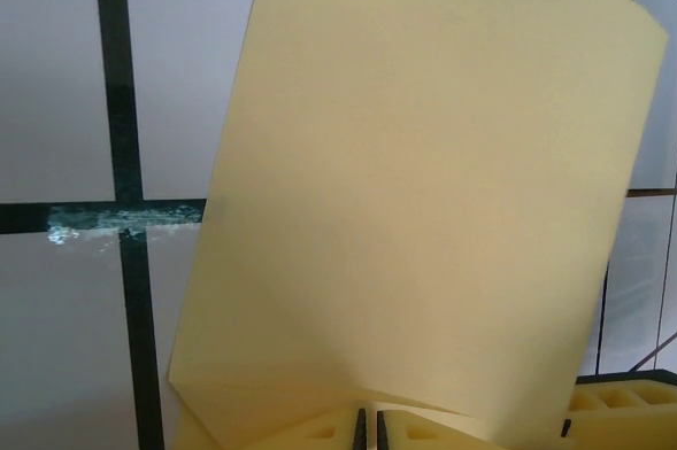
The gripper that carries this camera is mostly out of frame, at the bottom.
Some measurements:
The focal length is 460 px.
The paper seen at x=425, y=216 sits 4.9cm from the gripper's fingertips.
